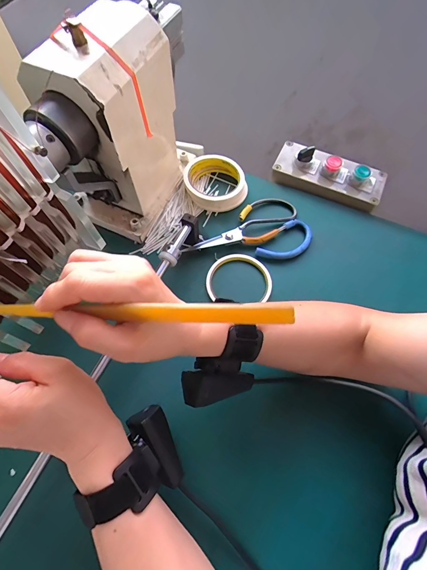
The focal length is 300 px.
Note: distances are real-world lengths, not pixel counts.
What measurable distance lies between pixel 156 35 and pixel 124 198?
0.190 m

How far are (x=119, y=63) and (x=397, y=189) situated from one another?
91.1 cm

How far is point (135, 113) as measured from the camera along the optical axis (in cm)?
33.1

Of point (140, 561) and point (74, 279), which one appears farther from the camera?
point (140, 561)

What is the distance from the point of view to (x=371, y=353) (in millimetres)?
290

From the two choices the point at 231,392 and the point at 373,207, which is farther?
the point at 373,207

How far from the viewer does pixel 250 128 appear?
1238mm

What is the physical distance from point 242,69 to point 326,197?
0.754 m

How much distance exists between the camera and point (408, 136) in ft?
1.987

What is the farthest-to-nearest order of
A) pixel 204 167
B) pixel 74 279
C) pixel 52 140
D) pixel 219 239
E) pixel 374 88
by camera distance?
pixel 374 88 > pixel 204 167 > pixel 219 239 > pixel 52 140 > pixel 74 279

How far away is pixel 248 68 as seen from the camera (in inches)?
37.77

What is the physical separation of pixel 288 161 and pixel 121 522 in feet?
1.661

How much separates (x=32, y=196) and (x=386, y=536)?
43.7 cm

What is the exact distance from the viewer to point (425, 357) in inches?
10.08

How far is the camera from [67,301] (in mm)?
187

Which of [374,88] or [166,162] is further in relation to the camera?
[374,88]

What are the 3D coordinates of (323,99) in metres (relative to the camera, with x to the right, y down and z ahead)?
(0.299, -0.502, 0.808)

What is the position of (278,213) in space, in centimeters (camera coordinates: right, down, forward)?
(10.6, -11.7, 48.7)

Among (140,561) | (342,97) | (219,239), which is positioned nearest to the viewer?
(140,561)

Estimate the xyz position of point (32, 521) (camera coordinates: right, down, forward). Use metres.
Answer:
(-0.195, 0.255, 0.322)

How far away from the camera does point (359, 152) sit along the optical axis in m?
1.009

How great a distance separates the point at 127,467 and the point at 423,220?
4.129 ft

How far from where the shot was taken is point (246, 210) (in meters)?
0.460
